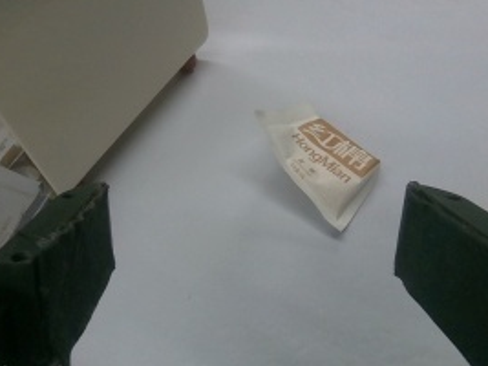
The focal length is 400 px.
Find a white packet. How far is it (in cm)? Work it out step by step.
Position in the image: (331, 167)
Endpoints: (274, 112), (362, 200)
Apparent size = sqrt((362 - 274)^2 + (200 - 112)^2) = 124 px
Actual size ≈ 6.1 cm
Distance = focal length * actual size / apparent size = 400 * 6.1 / 124 = 19.7 cm
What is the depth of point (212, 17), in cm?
33.0
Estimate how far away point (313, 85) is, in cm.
25.1
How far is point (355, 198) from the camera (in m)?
0.19
